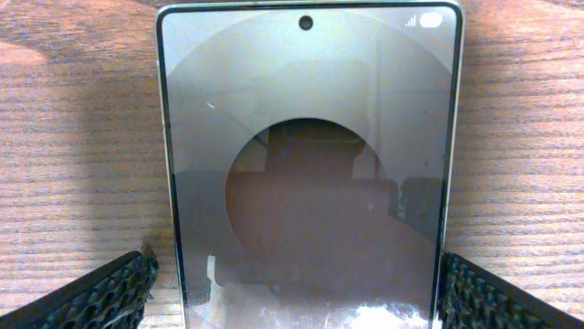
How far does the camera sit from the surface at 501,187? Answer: ~9.1 centimeters
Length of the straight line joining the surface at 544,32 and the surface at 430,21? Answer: ~3.3 centimeters
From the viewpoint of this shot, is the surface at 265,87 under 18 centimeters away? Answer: Yes
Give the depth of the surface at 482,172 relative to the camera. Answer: ~9.0 centimeters
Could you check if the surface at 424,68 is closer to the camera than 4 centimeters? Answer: No
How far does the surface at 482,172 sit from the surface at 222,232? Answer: ~8.2 centimeters
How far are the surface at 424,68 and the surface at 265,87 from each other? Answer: ~4.4 centimeters
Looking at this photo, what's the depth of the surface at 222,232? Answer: ~9.2 centimeters
